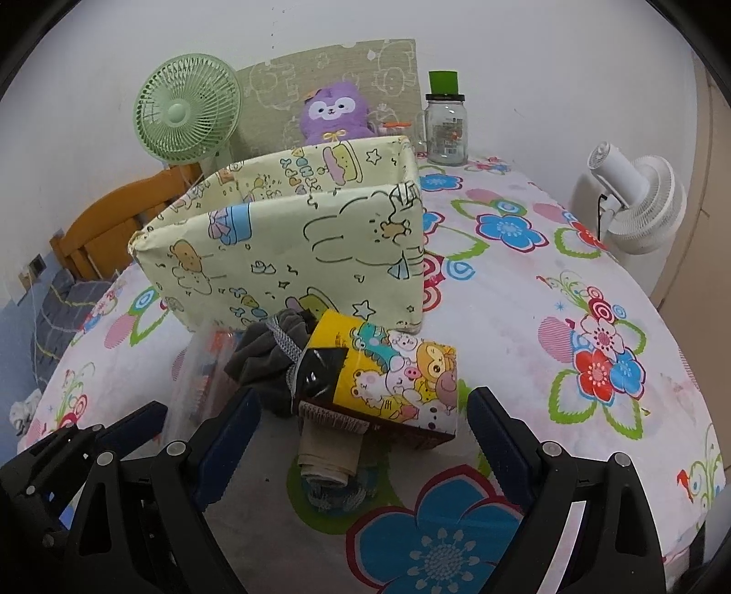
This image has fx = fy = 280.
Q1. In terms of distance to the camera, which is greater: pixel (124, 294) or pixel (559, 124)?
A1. It would be pixel (559, 124).

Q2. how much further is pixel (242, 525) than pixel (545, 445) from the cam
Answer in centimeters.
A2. Close to 3.6 centimeters.

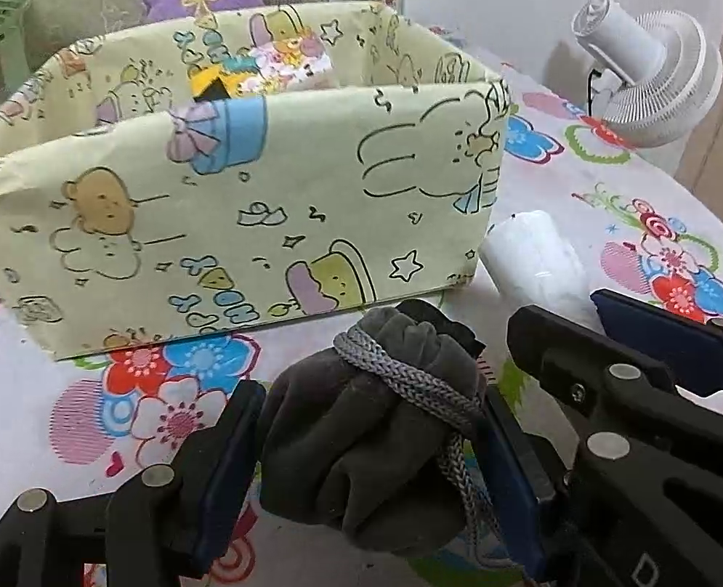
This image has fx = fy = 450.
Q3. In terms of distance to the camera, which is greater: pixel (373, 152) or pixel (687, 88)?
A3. It would be pixel (687, 88).

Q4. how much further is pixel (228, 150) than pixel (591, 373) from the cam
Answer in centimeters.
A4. Close to 2.6 centimeters.

